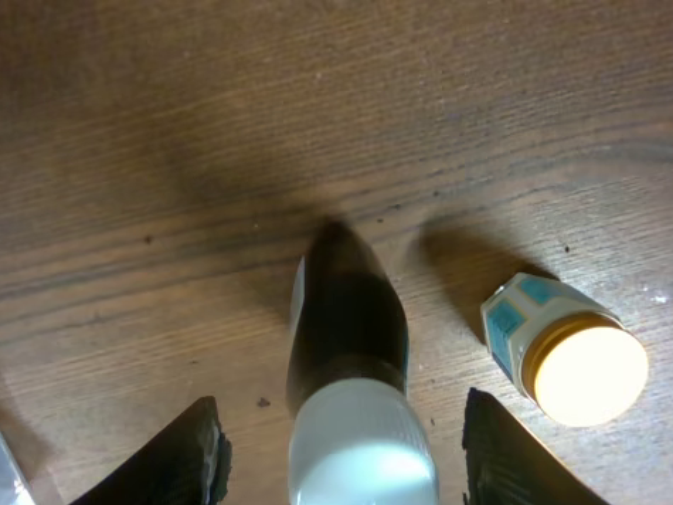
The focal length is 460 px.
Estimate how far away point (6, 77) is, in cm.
16.5
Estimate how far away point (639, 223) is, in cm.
19.0
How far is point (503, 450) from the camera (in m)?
0.072
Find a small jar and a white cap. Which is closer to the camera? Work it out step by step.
Small jar: pixel (566, 352), depth ≈ 15.0 cm
White cap: pixel (362, 460), depth ≈ 8.3 cm
Depths: 8.3 < 15.0
Answer: white cap
